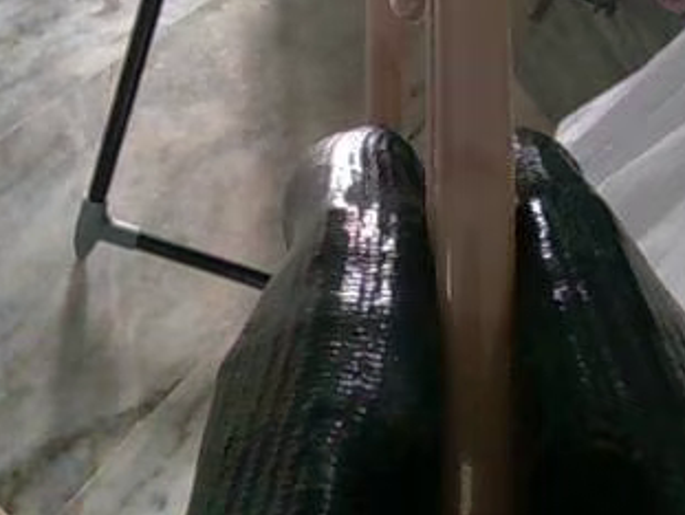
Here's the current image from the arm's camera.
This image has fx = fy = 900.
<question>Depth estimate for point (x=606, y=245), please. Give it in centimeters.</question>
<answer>6.5 cm.</answer>
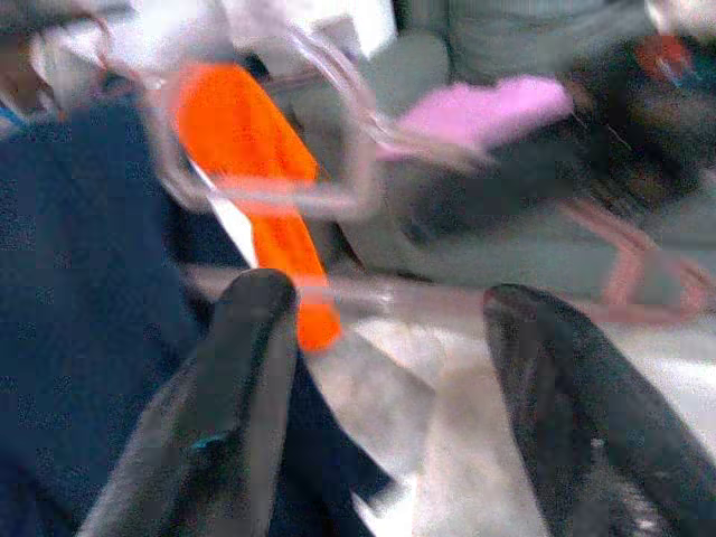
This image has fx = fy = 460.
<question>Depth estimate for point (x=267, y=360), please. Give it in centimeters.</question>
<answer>6.9 cm.</answer>
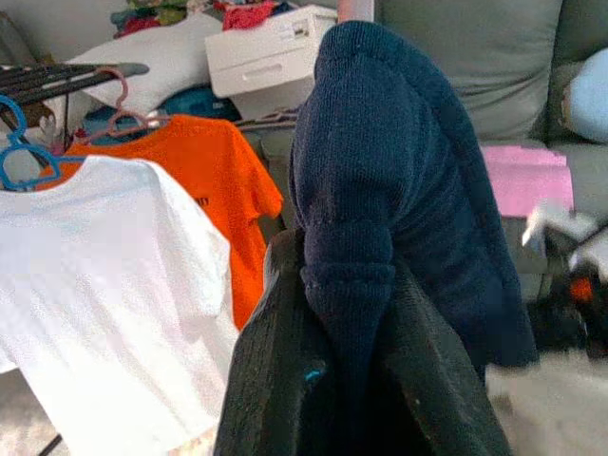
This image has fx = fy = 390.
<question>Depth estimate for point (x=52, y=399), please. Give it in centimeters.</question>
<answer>68.7 cm.</answer>
